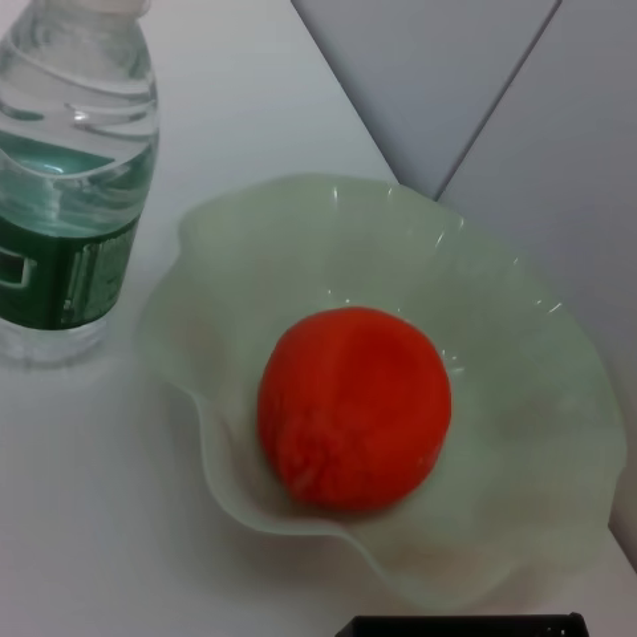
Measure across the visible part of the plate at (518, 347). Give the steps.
Actual size ~ 21.1 cm
Edges: (165, 277), (612, 497)
Size in pixels = sqrt((612 - 165)**2 + (497 - 277)**2) = 498 px
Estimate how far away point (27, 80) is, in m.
0.244
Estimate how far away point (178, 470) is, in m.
0.330
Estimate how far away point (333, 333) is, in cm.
31.8
